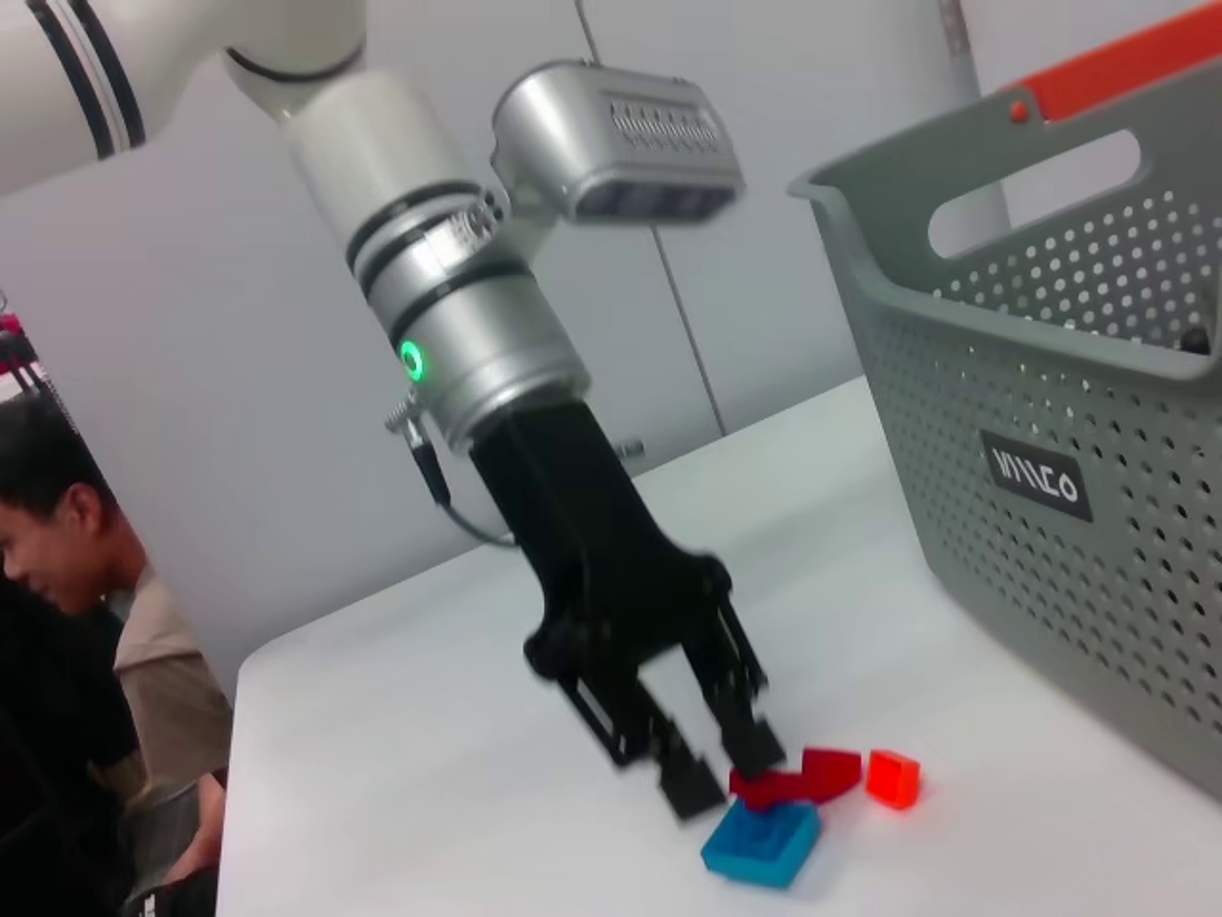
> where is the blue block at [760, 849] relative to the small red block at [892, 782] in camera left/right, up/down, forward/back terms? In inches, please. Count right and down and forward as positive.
-2, +1, +0
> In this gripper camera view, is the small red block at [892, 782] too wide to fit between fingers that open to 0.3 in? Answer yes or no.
Yes.
